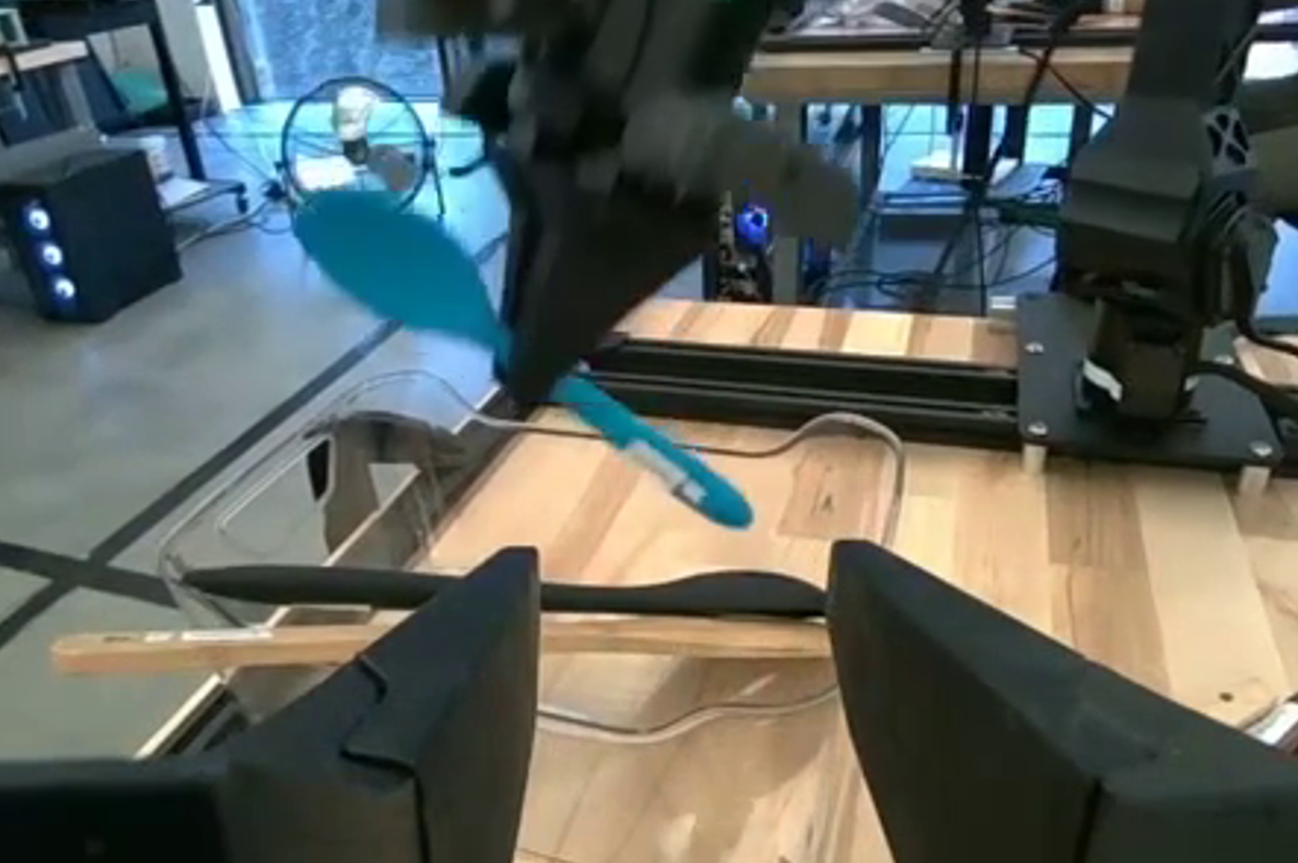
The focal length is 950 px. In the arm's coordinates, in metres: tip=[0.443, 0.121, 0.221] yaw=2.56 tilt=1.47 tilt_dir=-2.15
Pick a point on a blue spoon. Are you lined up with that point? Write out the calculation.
Blue spoon: pixel (433, 295)
Going straight down, the gripper lands: below the picture
Offset right in the picture ≈ -0.067 m
Offset up in the picture ≈ 0.193 m
Picture right, in the arm's axes = (cos(yaw), sin(yaw)) = (cos(2.56), sin(2.56)) = (-0.836, 0.549)
Picture up, in the arm's axes = (-sin(yaw), cos(yaw)) = (-0.549, -0.836)
Move = offset right × picture right + offset up × picture up = -0.067 × (-0.836, 0.549) + 0.193 × (-0.549, -0.836) = (-0.050, -0.198) m
Goal = tip + move = (0.443, 0.121) + (-0.050, -0.198) = (0.393, -0.077) m
Distance to move = √((-0.050)² + (-0.198)²) = 0.204 m
Lined up (within 0.02 m)? 0.204 ≥ 0.02, so no
